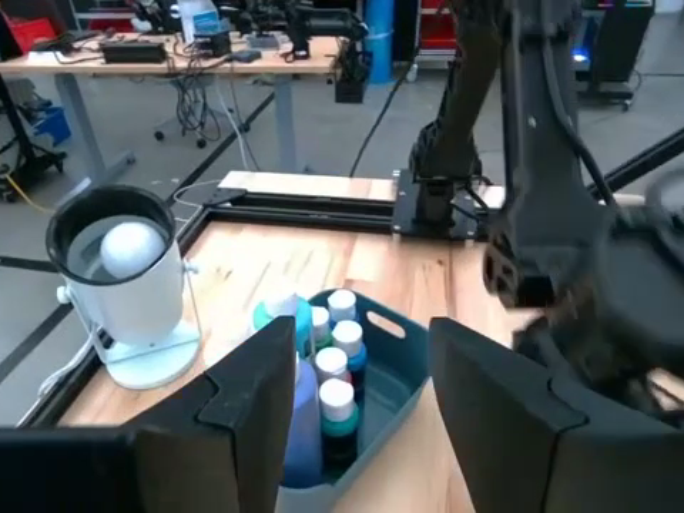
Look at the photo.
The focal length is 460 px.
Along the camera's viewing axis, the spot at column 436, row 67 is 14.6 feet out.
In this image, the depth of the spot at column 33, row 376 is roughly 5.2 feet.
The distance from the camera to the spot at column 358, row 168 is 9.4 feet.
The z-distance from the camera to the spot at column 255, row 321 is 1.2 feet.
The spot at column 606, row 46 sits 11.3 feet from the camera.
Between the spot at column 453, row 476 and the spot at column 66, row 101, the one lying at greater depth is the spot at column 66, row 101.
